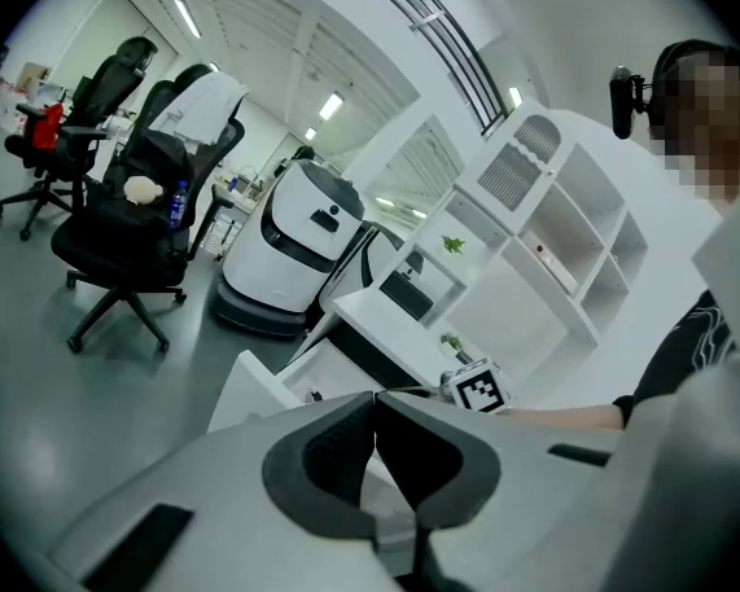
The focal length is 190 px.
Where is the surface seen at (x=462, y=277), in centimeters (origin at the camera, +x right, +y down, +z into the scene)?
(34.1, -6.8, 68.4)

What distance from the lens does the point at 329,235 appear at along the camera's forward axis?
41.27 inches

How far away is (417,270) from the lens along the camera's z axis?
5.368 feet

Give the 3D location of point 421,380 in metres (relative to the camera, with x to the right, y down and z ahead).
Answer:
(0.109, 0.178, 0.385)

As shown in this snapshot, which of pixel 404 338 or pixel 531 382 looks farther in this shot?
pixel 531 382

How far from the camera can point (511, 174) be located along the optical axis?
0.576 meters

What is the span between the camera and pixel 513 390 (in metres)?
0.842

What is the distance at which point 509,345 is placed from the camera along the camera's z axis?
1062mm

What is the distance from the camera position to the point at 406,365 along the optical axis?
388mm

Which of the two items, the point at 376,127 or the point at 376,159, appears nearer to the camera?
the point at 376,159

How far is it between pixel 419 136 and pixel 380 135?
958mm

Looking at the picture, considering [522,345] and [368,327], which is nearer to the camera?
[368,327]

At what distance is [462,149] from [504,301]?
72.59 inches

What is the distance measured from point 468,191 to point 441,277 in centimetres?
103.5

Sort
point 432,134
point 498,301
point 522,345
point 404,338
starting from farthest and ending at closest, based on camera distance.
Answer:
point 432,134 > point 498,301 > point 522,345 > point 404,338

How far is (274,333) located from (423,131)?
2699 mm

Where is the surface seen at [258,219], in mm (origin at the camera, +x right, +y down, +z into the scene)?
(-594, -412, 926)

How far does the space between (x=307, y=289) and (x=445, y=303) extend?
795 mm

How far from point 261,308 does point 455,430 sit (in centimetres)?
119.6

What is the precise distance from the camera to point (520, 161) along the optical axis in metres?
0.558

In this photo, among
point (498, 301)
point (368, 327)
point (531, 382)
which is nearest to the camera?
point (368, 327)

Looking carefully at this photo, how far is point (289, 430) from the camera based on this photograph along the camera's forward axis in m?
0.063

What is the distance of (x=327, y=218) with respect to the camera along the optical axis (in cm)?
98.7
